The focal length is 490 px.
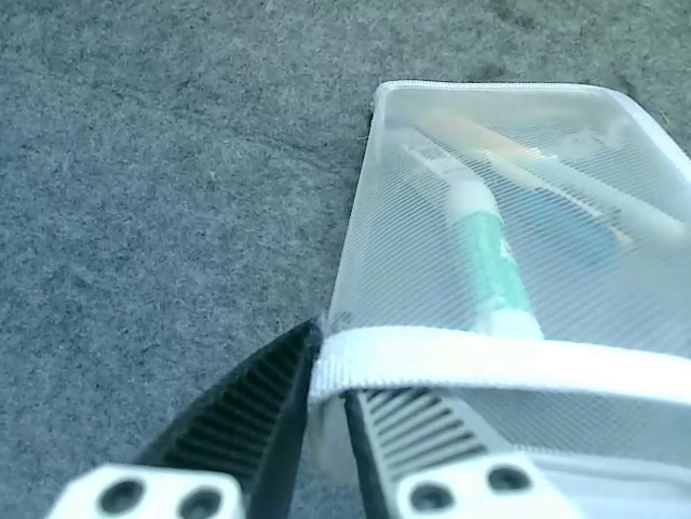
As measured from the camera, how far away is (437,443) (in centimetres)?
8.6

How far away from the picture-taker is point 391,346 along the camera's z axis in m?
0.106

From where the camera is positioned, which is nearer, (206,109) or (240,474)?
(240,474)

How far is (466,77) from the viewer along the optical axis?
27.2cm

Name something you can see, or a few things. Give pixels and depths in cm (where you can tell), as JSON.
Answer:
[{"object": "green-and-white pen", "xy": [491, 265]}, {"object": "grey carpet", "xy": [162, 162], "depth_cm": 28.0}, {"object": "pouch", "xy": [517, 271]}]

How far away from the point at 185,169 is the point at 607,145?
0.225 metres

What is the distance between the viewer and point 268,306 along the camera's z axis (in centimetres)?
26.3

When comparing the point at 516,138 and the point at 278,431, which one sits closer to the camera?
the point at 278,431

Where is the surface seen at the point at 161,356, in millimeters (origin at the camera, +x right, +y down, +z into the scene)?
(-98, 52, 262)

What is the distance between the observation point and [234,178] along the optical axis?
276mm

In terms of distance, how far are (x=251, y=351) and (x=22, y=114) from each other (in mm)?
199

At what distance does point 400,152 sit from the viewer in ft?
0.835

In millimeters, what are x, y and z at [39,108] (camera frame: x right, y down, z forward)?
(-182, -89, 291)

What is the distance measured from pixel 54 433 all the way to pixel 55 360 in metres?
0.038

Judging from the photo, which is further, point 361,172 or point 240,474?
point 361,172

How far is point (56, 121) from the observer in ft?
0.948

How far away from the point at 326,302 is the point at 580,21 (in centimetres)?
21.2

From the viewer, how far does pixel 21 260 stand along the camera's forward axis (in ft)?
0.908
